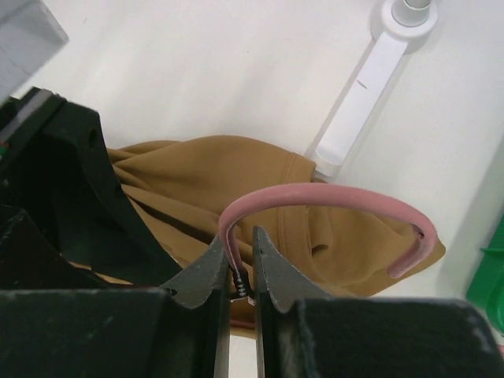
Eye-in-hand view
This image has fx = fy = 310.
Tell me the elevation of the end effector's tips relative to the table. The drop is 151 mm.
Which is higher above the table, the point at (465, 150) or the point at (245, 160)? It's the point at (245, 160).
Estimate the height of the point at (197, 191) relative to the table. It's 19 mm up.
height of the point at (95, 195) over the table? It's 178 mm up.
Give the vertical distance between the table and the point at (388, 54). It's 18 mm up.
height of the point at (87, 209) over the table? It's 170 mm up.
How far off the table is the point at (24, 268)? Its height is 211 mm.
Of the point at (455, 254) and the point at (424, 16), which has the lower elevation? The point at (455, 254) is lower.
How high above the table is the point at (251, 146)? Its height is 27 mm.
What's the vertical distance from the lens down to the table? The camera is at 301 mm.
